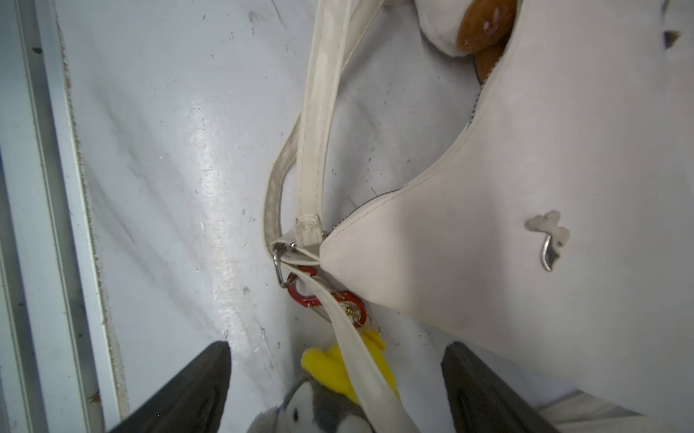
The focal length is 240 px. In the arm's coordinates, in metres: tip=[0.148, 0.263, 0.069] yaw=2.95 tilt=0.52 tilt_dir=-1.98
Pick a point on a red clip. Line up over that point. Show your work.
Red clip: at (300, 293)
Spot straight below the gripper: (328, 309)
Error right in the image ≈ -0.016 m
Error up in the image ≈ 0.008 m
Image right, in the arm's axes = (cos(yaw), sin(yaw)) = (cos(2.95), sin(2.95)) = (-0.982, 0.190)
Image up, in the arm's axes = (-sin(yaw), cos(yaw)) = (-0.190, -0.982)
Move = error right × image right + error up × image up = -0.016 × (-0.982, 0.190) + 0.008 × (-0.190, -0.982) = (0.014, -0.011) m
Goal = tip + move = (0.148, 0.263) + (0.014, -0.011) = (0.162, 0.252) m
Distance to move = √(0.014² + (-0.011)²) = 0.018 m
Lined up before the move (within 0.02 m)? 0.018 < 0.02, so yes
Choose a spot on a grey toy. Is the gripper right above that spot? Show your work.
Grey toy: at (318, 412)
Spot straight below the gripper: (328, 309)
Error right in the image ≈ -0.006 m
Error up in the image ≈ -0.025 m
Image right, in the arm's axes = (cos(yaw), sin(yaw)) = (cos(2.95), sin(2.95)) = (-0.982, 0.190)
Image up, in the arm's axes = (-sin(yaw), cos(yaw)) = (-0.190, -0.982)
Move = error right × image right + error up × image up = -0.006 × (-0.982, 0.190) + (-0.025) × (-0.190, -0.982) = (0.011, 0.023) m
Goal = tip + move = (0.148, 0.263) + (0.011, 0.023) = (0.159, 0.286) m
Distance to move = √(0.011² + 0.023²) = 0.025 m
Lined up (within 0.02 m)? 0.025 ≥ 0.02, so no
